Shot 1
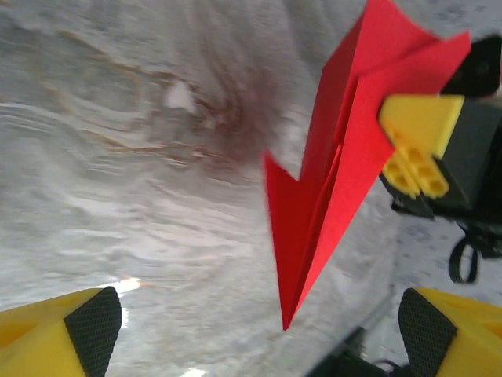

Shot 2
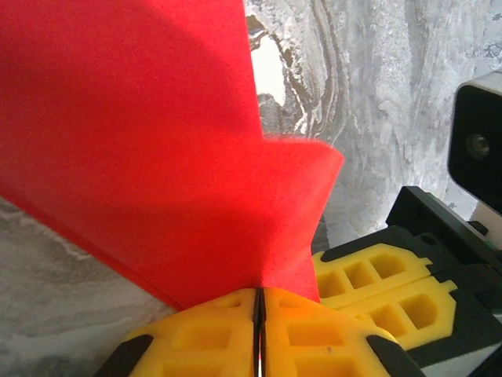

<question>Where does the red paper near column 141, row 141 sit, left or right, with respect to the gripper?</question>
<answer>left</answer>
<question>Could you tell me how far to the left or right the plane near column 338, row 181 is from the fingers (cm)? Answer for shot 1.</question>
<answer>right by 4.1 centimeters</answer>
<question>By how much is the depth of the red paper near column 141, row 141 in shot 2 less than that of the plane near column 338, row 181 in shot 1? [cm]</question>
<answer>9.9 centimeters</answer>
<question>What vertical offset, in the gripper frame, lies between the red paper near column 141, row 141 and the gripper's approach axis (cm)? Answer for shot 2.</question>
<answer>up by 5.5 centimeters</answer>
